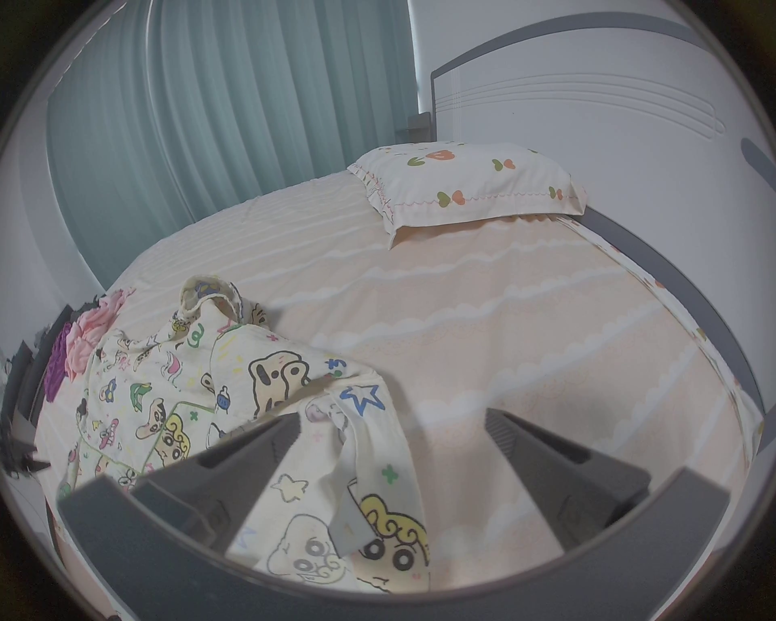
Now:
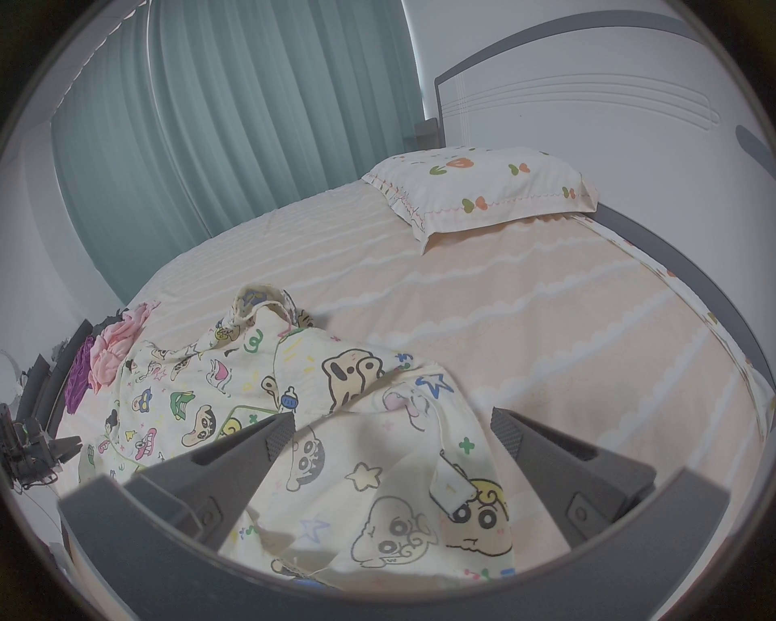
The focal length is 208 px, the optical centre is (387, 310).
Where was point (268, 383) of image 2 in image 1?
[207, 381]
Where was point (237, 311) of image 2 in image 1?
[182, 303]
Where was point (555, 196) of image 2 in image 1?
[540, 196]
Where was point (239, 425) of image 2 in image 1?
[180, 421]
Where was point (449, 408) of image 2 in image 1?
[374, 428]
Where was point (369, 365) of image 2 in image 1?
[294, 370]
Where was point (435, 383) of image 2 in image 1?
[364, 398]
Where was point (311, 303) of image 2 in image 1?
[268, 296]
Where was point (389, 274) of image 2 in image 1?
[351, 269]
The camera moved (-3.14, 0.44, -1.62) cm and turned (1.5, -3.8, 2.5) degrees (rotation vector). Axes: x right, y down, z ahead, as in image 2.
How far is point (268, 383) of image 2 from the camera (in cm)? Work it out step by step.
Match in image 1: (207, 381)
Lens distortion: too large to triangulate
Depth ~ 14.5 cm
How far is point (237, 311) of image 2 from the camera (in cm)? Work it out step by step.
Match in image 1: (182, 303)
Lens distortion: too large to triangulate
Depth ~ 16.1 cm
